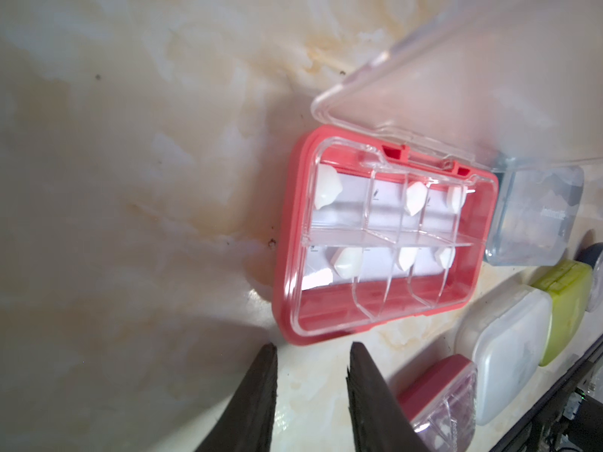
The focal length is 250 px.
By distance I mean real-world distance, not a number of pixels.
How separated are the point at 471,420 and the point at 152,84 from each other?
0.761 ft

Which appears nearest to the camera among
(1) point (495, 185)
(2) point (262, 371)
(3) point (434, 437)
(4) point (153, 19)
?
(4) point (153, 19)

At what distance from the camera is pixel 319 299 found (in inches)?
3.67

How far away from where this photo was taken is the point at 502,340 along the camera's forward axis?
161mm

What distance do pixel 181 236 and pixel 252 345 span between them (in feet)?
0.147

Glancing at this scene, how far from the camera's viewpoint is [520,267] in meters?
0.199

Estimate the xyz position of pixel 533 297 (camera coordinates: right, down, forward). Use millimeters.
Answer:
(174, 50, 185)

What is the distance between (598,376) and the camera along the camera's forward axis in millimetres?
414

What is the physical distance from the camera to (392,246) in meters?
0.111

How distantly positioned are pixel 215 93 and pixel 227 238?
39 mm

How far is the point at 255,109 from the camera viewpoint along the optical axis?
7.6 centimetres

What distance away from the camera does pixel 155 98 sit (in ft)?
0.209

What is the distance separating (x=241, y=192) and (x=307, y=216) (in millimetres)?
22

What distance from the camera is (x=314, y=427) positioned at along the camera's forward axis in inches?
4.61

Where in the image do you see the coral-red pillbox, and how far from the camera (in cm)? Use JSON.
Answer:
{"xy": [387, 235], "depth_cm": 10.9}

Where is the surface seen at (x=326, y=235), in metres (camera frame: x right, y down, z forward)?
(0.009, 0.003, 0.090)

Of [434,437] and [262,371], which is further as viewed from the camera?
[434,437]

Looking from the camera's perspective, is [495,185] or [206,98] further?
[495,185]
